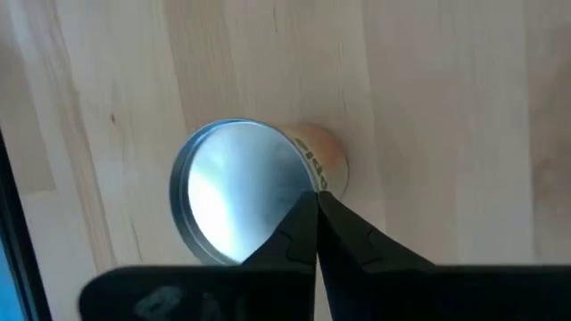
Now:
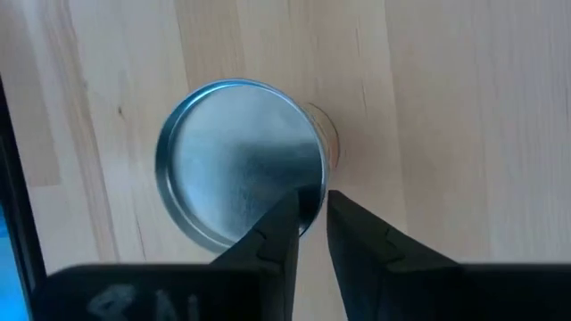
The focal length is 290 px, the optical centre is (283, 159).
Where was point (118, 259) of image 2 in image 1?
[114, 261]
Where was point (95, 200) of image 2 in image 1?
[89, 205]
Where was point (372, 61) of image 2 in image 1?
[351, 72]
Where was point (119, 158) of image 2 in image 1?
[114, 164]
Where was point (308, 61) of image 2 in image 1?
[292, 71]
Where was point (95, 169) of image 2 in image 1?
[90, 176]
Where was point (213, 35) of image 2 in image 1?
[203, 47]
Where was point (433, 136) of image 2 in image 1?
[407, 140]
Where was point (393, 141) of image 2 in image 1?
[371, 144]
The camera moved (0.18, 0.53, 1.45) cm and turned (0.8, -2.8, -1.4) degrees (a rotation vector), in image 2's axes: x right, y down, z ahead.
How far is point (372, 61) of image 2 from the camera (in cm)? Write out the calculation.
Match in image 1: (351, 72)
Lens distortion: small
Without the rotation = (351, 72) rotated by (-0.8, 2.8, 1.4) degrees = (368, 77)
Shift in y = 77 - 61 = 16 px
Pixels from centre = 77 - 159 = -82 px
Depth = (focal length * move down - pixels from centre * move ahead) / shift = (290 * 0.53 - (-82) * 1.45) / 16 = (153.7 - (-118.9)) / 16 = 272.6 / 16 = 17.0 cm
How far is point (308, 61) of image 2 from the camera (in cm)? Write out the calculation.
Match in image 1: (292, 71)
Lens distortion: small
Without the rotation = (292, 71) rotated by (-0.8, 2.8, 1.4) degrees = (308, 76)
Shift in y = 76 - 61 = 15 px
Pixels from centre = 76 - 159 = -83 px
Depth = (focal length * move down - pixels from centre * move ahead) / shift = (290 * 0.53 - (-83) * 1.45) / 15 = (153.7 - (-120.35)) / 15 = 274.05 / 15 = 18.3 cm
